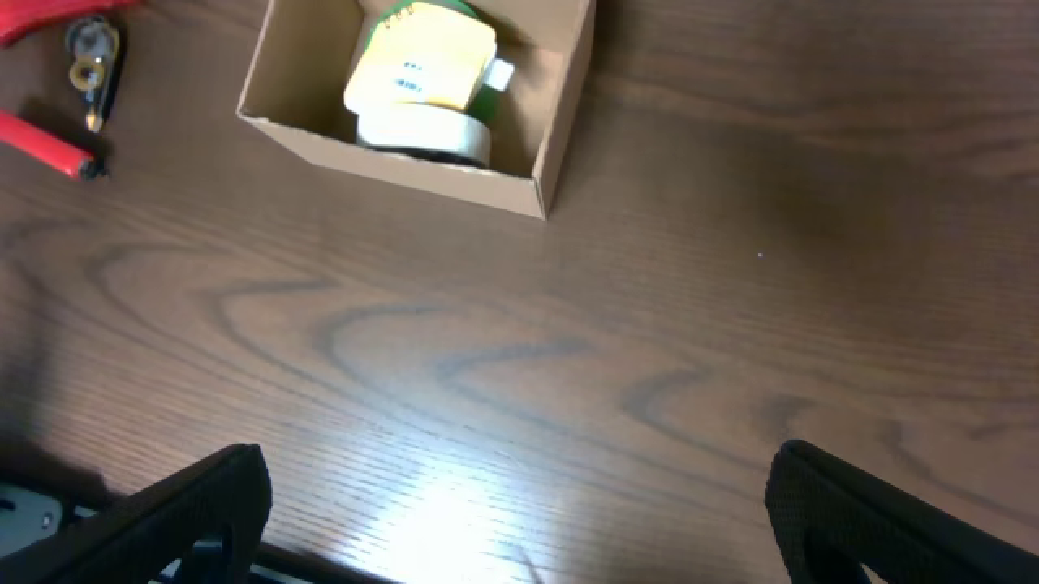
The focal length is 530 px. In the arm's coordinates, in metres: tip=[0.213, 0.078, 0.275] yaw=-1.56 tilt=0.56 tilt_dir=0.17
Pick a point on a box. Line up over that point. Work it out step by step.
Box: pixel (315, 30)
Spot straight below the gripper: (557, 389)
Error right in the picture ≈ -0.163 m
Error up in the picture ≈ 0.247 m
Picture right, in the arm's axes = (cos(yaw), sin(yaw)) = (cos(-1.56), sin(-1.56)) = (0.011, -1.000)
Picture up, in the arm's axes = (-sin(yaw), cos(yaw)) = (1.000, 0.011)
Move = error right × picture right + error up × picture up = -0.163 × (0.011, -1.000) + 0.247 × (1.000, 0.011) = (0.245, 0.166) m
Goal = tip + move = (0.213, 0.078) + (0.245, 0.166) = (0.458, 0.244) m
Distance to move = √(0.245² + 0.166²) = 0.296 m
Lined up before moving (within 0.02 m)? 0.296 ≥ 0.02, so no
